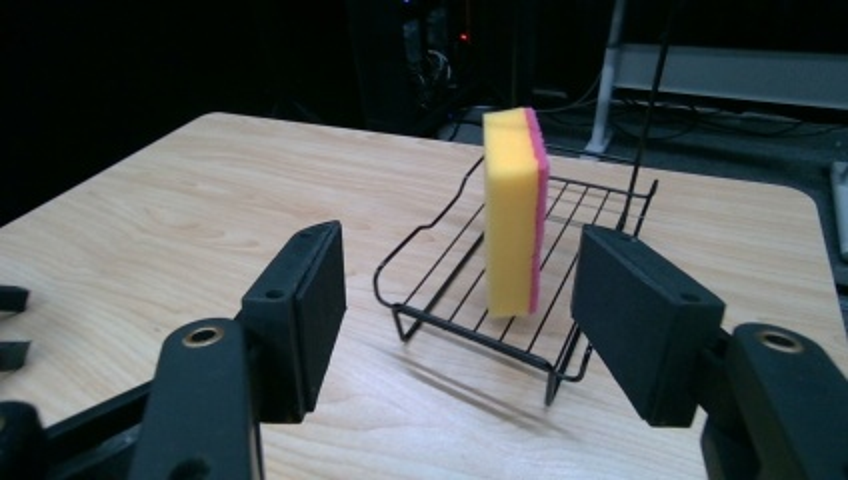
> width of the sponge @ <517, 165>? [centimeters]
Looks like 3.0 centimeters.
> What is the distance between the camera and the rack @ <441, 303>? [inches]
The rack @ <441, 303> sits about 13.3 inches away.
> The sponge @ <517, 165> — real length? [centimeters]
Roughly 12.4 centimeters at its longest.
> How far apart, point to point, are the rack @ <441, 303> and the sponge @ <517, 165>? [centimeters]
Somewhere around 15.8 centimeters.
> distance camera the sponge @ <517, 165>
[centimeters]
Looks like 21.0 centimeters.
